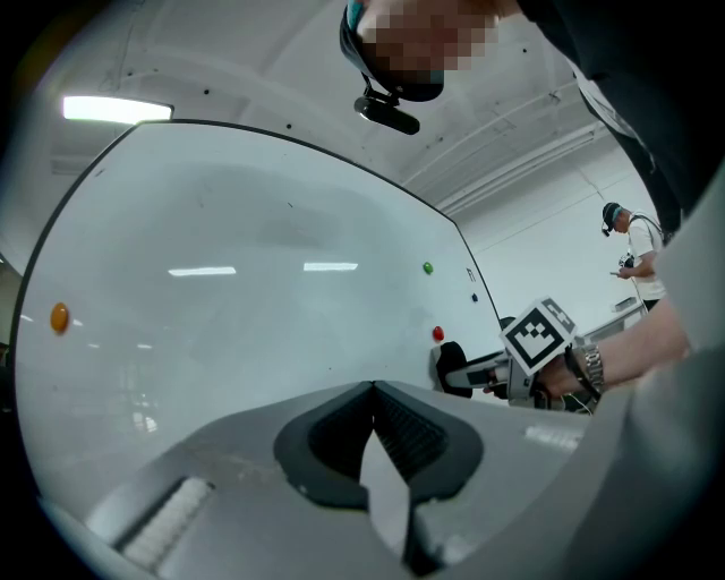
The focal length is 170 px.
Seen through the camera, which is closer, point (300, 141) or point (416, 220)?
point (300, 141)

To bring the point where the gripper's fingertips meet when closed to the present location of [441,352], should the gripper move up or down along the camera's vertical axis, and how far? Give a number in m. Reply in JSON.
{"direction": "down", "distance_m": 0.053}

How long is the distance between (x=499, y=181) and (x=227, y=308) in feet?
8.87

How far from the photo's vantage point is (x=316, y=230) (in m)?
0.25

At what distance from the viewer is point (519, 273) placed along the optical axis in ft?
5.67

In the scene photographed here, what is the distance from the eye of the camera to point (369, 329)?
23.7cm

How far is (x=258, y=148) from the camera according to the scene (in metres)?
0.25

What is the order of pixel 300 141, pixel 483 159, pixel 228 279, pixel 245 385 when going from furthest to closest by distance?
pixel 483 159 → pixel 300 141 → pixel 228 279 → pixel 245 385

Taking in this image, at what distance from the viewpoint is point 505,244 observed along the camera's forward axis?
185.2 cm

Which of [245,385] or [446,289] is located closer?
[245,385]

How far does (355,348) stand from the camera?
0.21 meters

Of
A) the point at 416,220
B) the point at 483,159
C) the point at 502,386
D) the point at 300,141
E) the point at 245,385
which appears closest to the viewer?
the point at 245,385

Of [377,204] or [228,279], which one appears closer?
[228,279]

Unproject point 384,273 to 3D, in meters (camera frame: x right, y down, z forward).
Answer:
(0.034, -0.034, 0.303)

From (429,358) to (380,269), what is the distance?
18.3 cm

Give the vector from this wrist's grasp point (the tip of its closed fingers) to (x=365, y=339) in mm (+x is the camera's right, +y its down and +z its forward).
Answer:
(-8, 10, 115)

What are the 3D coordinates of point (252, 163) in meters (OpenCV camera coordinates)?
(-0.205, -0.233, 0.231)

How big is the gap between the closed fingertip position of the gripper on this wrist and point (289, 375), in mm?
102

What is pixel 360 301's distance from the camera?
24.7 cm

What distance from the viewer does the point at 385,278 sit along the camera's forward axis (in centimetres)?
30.0

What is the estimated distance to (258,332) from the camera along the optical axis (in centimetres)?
15.6

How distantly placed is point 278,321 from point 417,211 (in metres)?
0.55

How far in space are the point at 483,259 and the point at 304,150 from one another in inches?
97.74

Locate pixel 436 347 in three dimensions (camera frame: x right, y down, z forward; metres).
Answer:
(0.135, 0.105, 0.303)

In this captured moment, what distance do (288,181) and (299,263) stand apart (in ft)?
0.58

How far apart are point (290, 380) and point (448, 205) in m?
2.53

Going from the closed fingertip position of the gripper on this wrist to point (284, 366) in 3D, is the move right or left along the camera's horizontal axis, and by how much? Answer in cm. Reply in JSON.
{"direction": "left", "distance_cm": 9.0}
